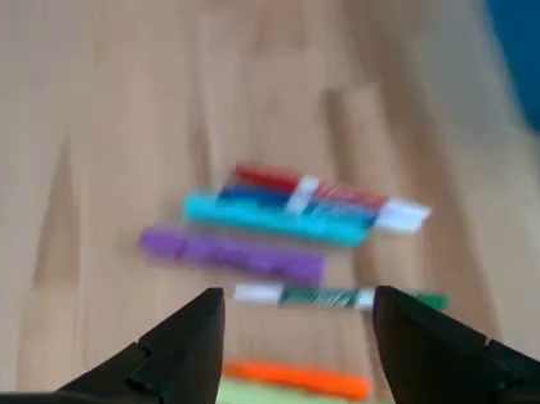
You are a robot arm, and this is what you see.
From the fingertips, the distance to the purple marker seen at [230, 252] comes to 16.3 centimetres.
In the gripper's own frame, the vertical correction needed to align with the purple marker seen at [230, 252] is 5.0 centimetres down.
